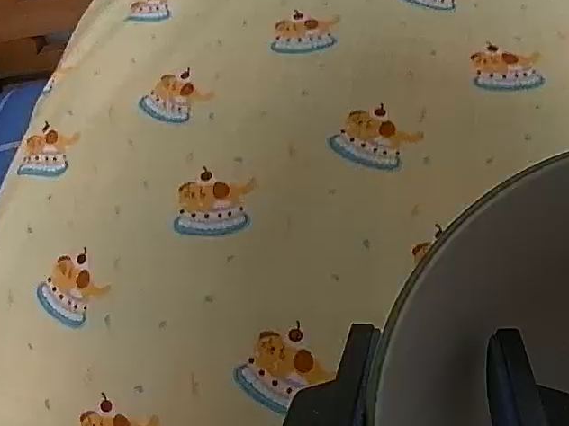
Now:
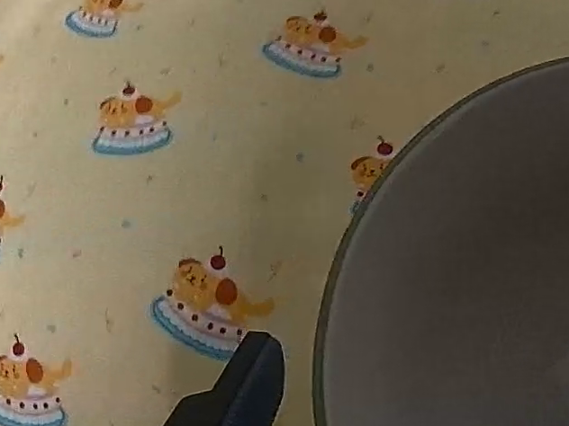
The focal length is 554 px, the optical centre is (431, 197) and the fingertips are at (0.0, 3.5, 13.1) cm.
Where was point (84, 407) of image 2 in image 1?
out of view
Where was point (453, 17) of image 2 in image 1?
[499, 112]
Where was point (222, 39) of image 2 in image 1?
[291, 131]
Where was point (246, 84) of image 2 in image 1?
[315, 174]
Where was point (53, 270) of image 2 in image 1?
[139, 336]
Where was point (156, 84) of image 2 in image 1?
[231, 170]
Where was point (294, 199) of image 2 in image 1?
[363, 280]
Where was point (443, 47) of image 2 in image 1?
[491, 141]
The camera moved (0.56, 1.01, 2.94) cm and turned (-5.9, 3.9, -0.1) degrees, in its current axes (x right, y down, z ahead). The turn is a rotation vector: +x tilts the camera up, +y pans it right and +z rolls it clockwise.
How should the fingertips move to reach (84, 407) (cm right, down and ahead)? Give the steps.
In image 1: out of view, so can't triangulate
Estimated depth ~ 15.5 cm
Right of the camera ~ -12.1 cm
Down from the camera ~ 7.3 cm
From the fingertips = (right, down, depth) - fingertips = (-12.1, 7.3, 15.5) - (0.0, 3.5, 13.1) = (-12.1, 3.8, 2.4) cm
Is that point where the fingertips would close? no
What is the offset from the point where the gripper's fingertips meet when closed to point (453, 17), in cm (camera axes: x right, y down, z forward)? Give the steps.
In image 1: (499, 112)
Lens distortion: too large to triangulate
Estimated depth ~ 23.9 cm
Right of the camera ~ 1.0 cm
Down from the camera ~ -8.1 cm
From the fingertips = (right, down, depth) - fingertips = (1.0, -8.1, 23.9) - (0.0, 3.5, 13.1) = (1.0, -11.6, 10.8) cm
Is that point where the fingertips would close? no
